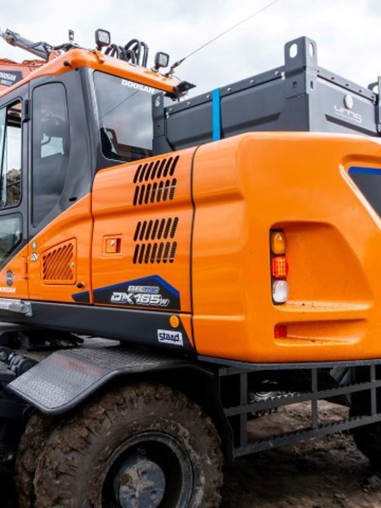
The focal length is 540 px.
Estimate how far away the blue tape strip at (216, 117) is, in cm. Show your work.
Endpoints: (216, 89), (216, 140)
Real span ≈ 30.8 cm
Apparent span = 140 - 89 = 51 px
Depth = focal length × real span / apparent span = 540 × 30.8 / 51 = 326.1 cm
